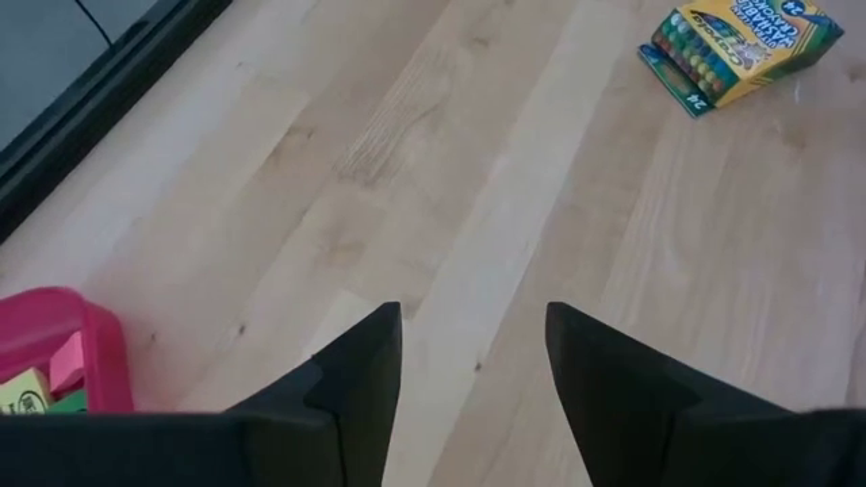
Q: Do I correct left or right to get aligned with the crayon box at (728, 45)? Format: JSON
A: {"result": "right"}
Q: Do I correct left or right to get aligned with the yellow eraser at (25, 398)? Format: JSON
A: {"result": "left"}
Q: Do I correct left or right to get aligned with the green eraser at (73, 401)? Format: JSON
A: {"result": "left"}
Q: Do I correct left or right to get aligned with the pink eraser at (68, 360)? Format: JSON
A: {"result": "left"}
